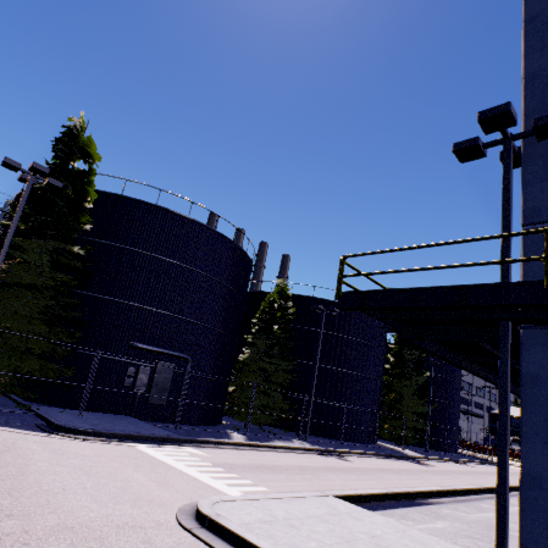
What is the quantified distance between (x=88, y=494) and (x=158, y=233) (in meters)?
16.8

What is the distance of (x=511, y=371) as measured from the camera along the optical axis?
15065mm

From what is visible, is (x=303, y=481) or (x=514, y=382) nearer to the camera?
(x=303, y=481)

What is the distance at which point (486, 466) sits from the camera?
40.7 metres

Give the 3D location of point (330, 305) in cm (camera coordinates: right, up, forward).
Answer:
(517, -307, 3731)

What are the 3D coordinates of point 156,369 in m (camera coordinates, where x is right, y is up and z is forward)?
(-6.63, -5.37, 21.39)

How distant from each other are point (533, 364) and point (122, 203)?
21095mm

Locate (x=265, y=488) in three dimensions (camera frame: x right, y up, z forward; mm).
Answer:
(-302, -6663, 11941)

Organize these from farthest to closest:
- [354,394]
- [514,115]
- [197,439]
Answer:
1. [354,394]
2. [197,439]
3. [514,115]

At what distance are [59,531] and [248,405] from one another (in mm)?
22407

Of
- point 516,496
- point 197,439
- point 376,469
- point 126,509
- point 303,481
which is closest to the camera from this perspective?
point 126,509

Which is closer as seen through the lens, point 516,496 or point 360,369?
point 516,496

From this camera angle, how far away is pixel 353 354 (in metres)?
37.0

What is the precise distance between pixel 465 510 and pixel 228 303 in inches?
666

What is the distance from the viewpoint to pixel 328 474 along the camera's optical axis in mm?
16960

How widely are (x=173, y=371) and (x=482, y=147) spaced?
18356 mm

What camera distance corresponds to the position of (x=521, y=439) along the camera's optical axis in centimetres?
829

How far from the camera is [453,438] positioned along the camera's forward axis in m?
51.6

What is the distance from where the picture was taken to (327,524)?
8758 mm

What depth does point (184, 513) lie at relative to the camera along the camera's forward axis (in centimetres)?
803

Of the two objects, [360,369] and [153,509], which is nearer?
[153,509]

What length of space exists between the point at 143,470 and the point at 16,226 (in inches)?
462

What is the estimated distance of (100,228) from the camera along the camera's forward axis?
2203 cm
